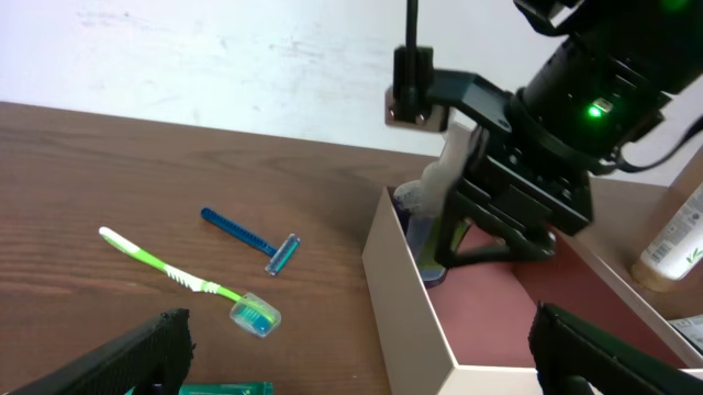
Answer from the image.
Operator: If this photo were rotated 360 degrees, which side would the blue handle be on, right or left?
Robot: Left.
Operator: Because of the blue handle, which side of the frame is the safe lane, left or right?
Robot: Right.
